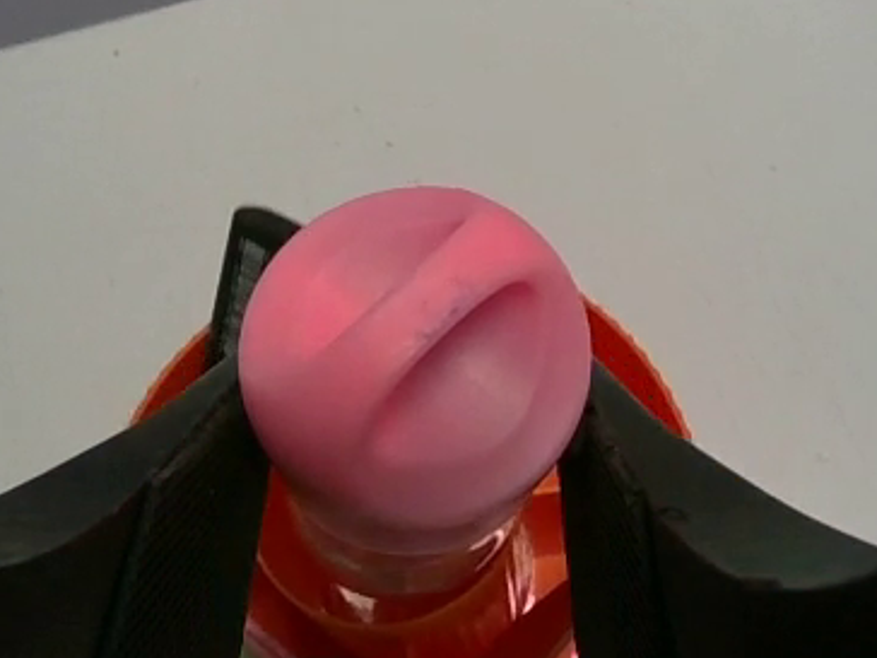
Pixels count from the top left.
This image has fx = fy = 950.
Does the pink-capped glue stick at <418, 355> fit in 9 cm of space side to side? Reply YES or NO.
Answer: YES
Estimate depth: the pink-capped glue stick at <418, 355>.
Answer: 10.6 cm
